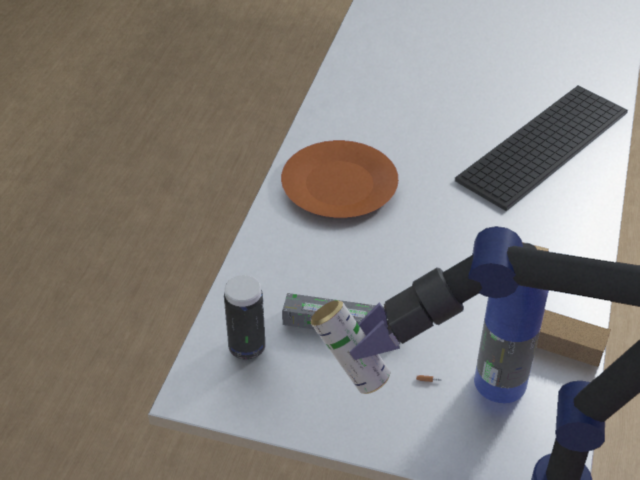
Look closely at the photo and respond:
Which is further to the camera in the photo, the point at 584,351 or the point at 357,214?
the point at 357,214

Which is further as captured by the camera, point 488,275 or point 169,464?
point 169,464

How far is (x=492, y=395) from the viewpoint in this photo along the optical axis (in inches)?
66.83

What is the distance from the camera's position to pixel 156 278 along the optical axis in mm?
3165

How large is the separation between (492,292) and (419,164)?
29.66 inches

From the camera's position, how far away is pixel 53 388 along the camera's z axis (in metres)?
2.867

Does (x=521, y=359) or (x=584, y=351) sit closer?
(x=521, y=359)

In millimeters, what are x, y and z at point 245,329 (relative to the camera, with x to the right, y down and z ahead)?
(-122, 147, 1707)

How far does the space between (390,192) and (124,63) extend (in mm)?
2193

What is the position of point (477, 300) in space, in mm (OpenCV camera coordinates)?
(282, 108, 1866)

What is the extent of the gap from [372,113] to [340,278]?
19.57 inches

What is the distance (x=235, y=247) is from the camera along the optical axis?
1961 mm

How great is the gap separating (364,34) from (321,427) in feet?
3.707

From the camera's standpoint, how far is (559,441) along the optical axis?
4.762ft

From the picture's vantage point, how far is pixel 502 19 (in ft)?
8.270

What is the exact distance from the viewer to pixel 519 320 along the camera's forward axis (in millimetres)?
1561

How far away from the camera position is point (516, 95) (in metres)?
2.303
